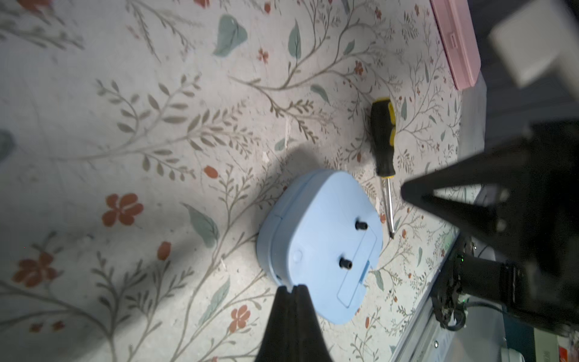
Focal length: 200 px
the black-and-yellow screwdriver left-right offset: Right 3.9 inches
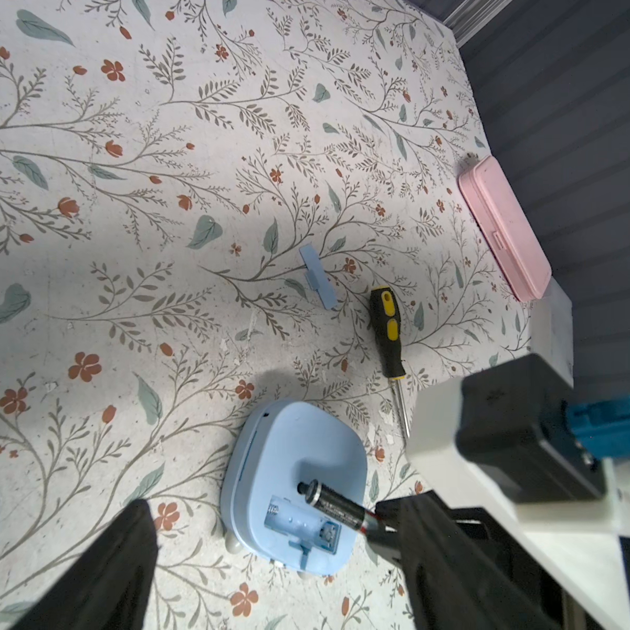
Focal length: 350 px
the screwdriver left-right offset: Right 4.1 inches
